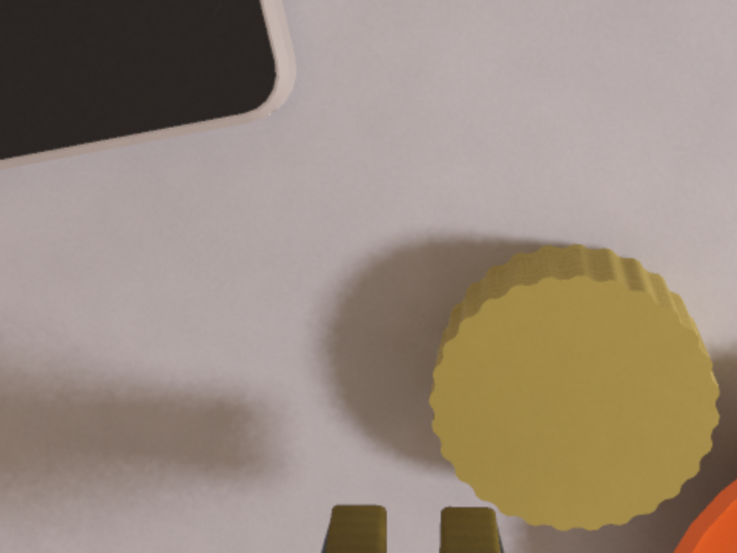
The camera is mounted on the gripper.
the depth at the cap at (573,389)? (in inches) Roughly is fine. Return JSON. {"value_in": 6}
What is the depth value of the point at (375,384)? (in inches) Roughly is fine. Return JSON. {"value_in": 7}
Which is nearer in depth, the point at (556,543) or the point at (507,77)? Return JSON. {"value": "point at (507,77)"}
